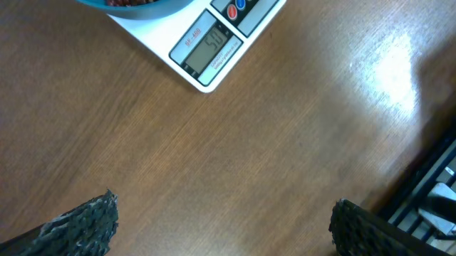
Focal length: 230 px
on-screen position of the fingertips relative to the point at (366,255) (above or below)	Above.
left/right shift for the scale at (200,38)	Left 3.1cm.
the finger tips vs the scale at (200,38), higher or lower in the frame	Lower.
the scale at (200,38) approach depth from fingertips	20.3cm.
